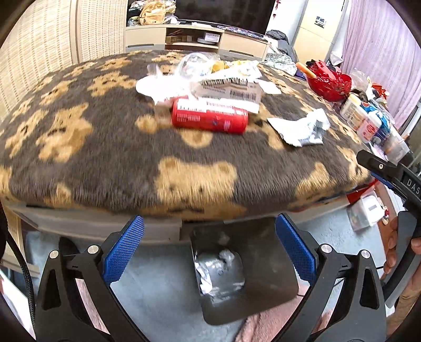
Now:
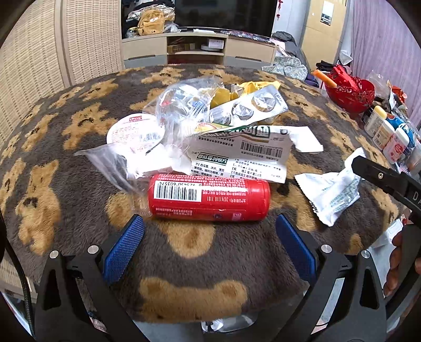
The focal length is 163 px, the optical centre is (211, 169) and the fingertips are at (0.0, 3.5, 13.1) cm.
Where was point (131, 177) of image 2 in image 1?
[159, 102]
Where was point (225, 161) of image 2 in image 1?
[219, 99]
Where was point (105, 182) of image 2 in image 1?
[134, 110]
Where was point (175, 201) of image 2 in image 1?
[190, 111]
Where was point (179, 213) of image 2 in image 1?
[191, 119]
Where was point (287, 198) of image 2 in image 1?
[261, 127]
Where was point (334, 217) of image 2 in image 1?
[298, 141]
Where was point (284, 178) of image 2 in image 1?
[257, 110]
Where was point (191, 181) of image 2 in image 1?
[200, 102]
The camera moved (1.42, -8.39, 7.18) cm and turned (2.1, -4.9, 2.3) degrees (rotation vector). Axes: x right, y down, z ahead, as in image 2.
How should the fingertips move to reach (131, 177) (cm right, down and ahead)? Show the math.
In image 1: (159, 102)
Lens distortion: too large to triangulate
Depth by eye ≈ 12.7 cm
Right of the camera ≈ -6.8 cm
Down from the camera ≈ 0.7 cm
Offset = (right, down, depth) - fingertips = (-6.8, 0.7, 12.7) - (0.0, 3.5, 13.1) = (-6.8, -2.8, -0.4) cm
Between the fingers? no
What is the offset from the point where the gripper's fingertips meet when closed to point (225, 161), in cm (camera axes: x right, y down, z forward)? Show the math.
In image 1: (219, 99)
Lens distortion: too large to triangulate
Depth by eye ≈ 14.1 cm
Right of the camera = (x - centre x) · depth / focal length = (225 - 211) · 14.1 / 163 = 1.2 cm
Down from the camera = (y - centre y) · depth / focal length = (161 - 169) · 14.1 / 163 = -0.7 cm
Offset = (right, down, depth) - fingertips = (1.2, -0.7, 14.1) - (0.0, 3.5, 13.1) = (1.2, -4.2, 1.0) cm
Between the fingers? no
